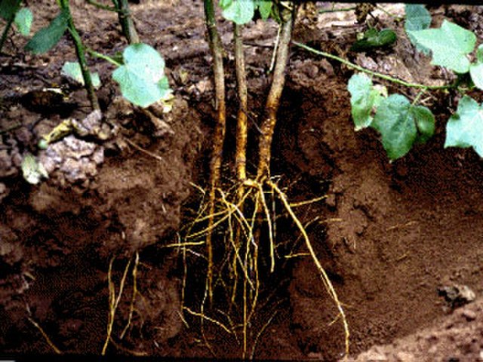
- depth to the green stem @ 370,72: 3.8 feet.
